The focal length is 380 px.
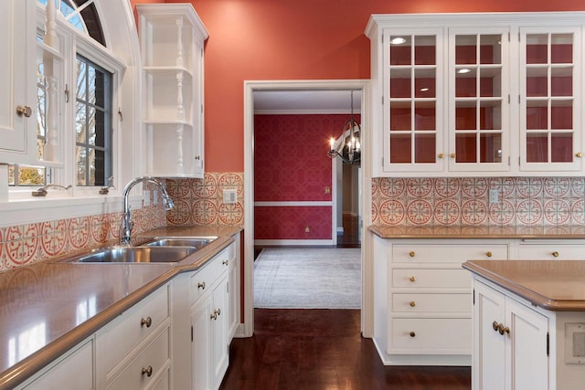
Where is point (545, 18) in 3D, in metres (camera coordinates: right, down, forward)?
(1.79, -1.25, 2.67)

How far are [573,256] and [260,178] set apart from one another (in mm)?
5602

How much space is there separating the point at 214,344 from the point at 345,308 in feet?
6.39

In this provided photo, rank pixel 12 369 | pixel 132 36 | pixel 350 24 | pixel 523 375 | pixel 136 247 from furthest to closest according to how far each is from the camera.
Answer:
pixel 350 24 > pixel 132 36 > pixel 136 247 > pixel 523 375 > pixel 12 369

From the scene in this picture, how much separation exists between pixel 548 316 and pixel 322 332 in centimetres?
224

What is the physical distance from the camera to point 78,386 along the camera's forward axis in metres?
0.86

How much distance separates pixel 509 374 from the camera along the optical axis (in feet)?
4.18

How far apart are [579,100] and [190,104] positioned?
2.79 metres

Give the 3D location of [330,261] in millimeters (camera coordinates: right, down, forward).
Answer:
(596, 1048, 5945)

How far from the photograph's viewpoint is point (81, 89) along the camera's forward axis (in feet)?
6.92

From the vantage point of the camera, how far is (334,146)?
734cm

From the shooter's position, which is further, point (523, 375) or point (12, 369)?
point (523, 375)

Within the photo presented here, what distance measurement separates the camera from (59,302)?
998 mm

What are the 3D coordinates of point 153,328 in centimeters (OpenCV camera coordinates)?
(-48, 46, 129)

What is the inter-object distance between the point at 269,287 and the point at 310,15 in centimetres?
295

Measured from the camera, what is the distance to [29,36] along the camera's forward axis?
3.53ft

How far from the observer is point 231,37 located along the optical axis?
3088mm

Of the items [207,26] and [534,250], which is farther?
[207,26]

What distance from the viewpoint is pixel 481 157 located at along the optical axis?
273 cm

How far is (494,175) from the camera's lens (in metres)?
2.71

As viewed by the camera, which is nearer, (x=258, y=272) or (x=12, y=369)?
(x=12, y=369)

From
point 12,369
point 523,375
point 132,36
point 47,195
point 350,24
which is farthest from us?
point 350,24

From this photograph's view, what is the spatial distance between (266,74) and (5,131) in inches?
91.2
